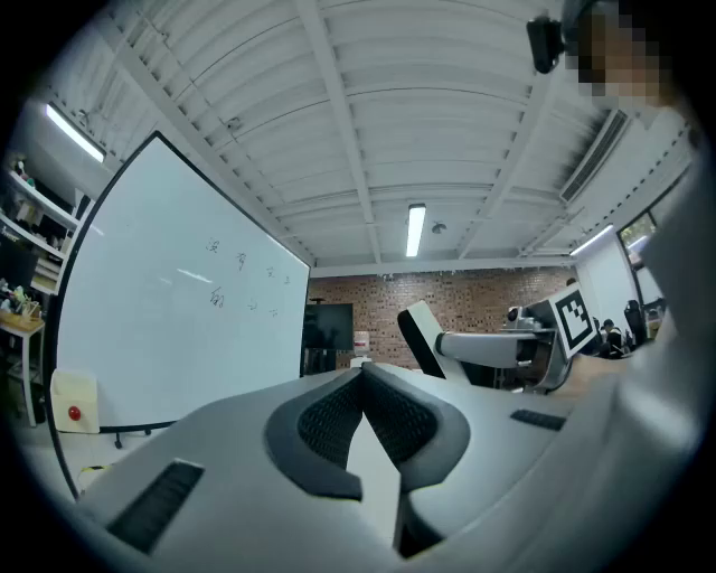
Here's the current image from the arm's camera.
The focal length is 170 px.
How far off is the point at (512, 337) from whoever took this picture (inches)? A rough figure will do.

4 in

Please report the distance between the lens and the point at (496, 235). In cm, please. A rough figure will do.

246 cm

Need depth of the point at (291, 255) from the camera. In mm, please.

1053 mm

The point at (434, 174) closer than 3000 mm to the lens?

yes

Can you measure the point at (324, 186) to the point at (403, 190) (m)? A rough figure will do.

0.91 m

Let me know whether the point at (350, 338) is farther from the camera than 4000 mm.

no

